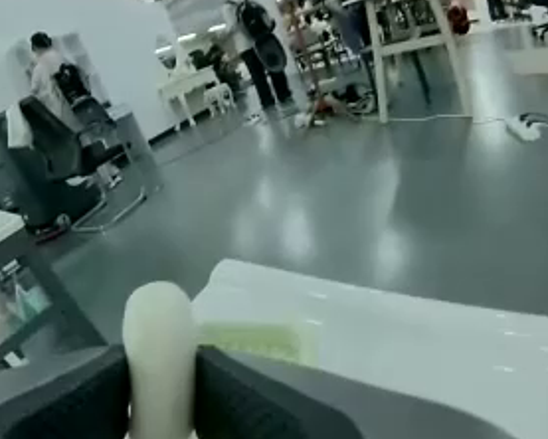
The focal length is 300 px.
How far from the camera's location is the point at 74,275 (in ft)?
4.60

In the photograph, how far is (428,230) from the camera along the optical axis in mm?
1032

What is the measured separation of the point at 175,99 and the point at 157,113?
46.0 cm

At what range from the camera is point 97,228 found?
6.135 ft

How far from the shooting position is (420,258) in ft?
3.09

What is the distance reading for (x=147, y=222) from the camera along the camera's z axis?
1742 millimetres

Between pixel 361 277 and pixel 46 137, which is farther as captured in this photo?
pixel 46 137

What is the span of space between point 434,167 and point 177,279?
120.4cm

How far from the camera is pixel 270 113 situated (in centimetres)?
330.0

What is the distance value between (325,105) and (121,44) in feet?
10.85

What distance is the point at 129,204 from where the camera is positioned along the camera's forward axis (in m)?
2.12

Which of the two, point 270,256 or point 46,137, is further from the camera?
point 46,137

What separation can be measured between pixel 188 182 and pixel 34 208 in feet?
4.12

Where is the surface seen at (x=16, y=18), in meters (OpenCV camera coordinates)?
(-2.797, -2.421, 2.149)

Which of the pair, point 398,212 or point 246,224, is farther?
point 246,224

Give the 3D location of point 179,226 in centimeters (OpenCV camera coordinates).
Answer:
(-50.9, 4.3, 158.2)

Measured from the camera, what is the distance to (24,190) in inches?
66.99

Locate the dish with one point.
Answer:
[262,339]
